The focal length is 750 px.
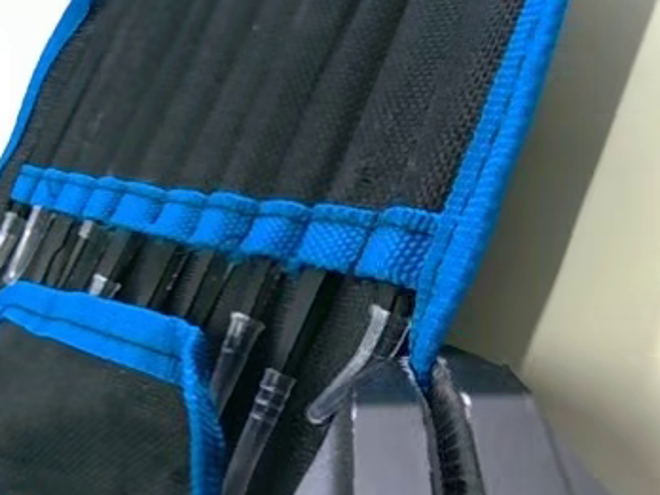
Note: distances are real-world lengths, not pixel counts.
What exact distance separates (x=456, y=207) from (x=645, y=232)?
1.04 inches

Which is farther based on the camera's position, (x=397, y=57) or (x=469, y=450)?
(x=397, y=57)

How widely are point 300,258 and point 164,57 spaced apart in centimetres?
10.7

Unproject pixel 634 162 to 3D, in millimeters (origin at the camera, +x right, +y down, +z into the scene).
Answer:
(43, -12, 105)

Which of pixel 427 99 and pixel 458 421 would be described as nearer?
pixel 458 421

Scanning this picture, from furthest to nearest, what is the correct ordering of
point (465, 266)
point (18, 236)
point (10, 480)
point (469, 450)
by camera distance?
point (18, 236), point (10, 480), point (465, 266), point (469, 450)

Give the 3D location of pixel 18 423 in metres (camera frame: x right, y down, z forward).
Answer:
(-0.075, 0.042, 0.174)

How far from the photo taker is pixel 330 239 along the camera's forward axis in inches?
4.91

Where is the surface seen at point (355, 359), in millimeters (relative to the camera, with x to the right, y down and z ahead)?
(4, 17, 113)

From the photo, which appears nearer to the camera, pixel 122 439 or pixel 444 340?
pixel 444 340

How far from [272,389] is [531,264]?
46 millimetres

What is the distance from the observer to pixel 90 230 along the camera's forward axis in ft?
0.655

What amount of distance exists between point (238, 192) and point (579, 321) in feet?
0.256

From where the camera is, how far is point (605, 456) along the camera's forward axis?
0.092 m

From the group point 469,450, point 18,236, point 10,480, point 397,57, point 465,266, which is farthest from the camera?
point 18,236

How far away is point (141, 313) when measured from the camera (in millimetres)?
152

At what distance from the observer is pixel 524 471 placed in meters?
0.067

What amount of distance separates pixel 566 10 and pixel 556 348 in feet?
0.165

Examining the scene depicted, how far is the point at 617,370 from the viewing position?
0.315 feet

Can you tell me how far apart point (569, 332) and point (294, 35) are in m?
0.093

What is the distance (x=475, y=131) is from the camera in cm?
11.1

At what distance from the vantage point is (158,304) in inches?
6.35

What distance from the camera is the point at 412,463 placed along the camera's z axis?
0.067 meters
